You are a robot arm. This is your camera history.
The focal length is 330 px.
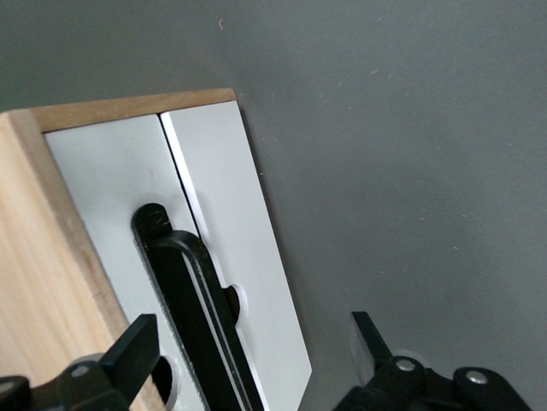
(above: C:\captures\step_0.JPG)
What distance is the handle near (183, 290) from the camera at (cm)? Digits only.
21.9
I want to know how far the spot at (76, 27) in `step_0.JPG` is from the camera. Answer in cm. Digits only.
36.9
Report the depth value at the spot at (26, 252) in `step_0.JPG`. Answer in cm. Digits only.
17.8
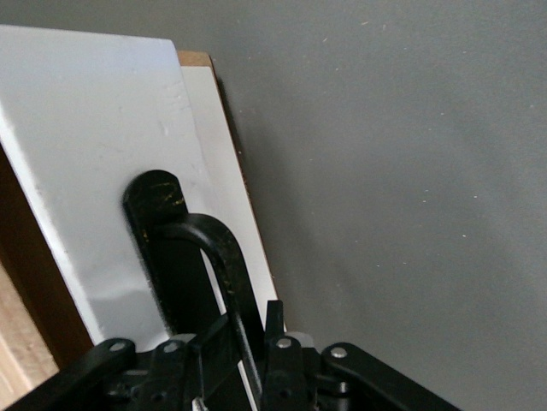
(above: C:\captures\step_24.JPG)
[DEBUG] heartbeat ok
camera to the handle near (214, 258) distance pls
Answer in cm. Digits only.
13.3
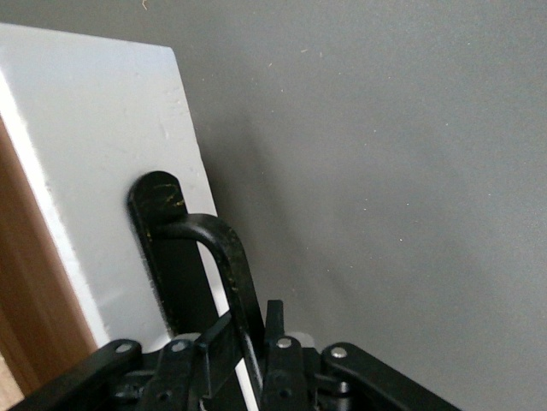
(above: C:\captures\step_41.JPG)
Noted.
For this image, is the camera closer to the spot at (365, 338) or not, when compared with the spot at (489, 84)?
No.
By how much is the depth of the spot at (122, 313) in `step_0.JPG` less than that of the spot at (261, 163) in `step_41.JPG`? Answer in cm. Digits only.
11.5
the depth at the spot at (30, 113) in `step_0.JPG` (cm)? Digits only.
15.3
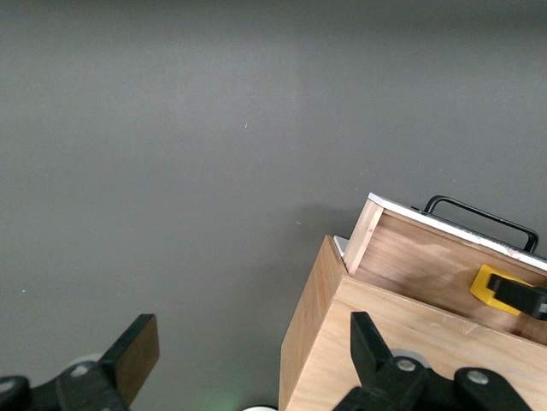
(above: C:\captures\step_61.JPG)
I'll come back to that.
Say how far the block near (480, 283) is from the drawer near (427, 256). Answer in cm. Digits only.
8.5
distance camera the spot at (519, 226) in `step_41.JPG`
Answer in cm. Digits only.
24.8
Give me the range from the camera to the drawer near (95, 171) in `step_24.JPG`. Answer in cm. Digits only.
13.3
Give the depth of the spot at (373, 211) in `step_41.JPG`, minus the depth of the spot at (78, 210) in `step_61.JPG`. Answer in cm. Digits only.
-36.7
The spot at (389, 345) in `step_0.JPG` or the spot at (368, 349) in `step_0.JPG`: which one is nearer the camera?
spot at (368, 349) in `step_0.JPG`
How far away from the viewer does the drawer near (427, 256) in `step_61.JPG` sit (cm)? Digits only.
50.6
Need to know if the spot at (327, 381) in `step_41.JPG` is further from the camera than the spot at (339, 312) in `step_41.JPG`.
No.
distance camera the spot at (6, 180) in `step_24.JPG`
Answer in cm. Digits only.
13.8
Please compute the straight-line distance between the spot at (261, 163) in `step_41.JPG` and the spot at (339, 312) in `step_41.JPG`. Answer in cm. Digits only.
16.4
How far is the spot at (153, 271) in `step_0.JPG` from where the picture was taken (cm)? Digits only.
20.6
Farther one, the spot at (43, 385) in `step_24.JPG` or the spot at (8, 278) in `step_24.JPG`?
spot at (8, 278) in `step_24.JPG`
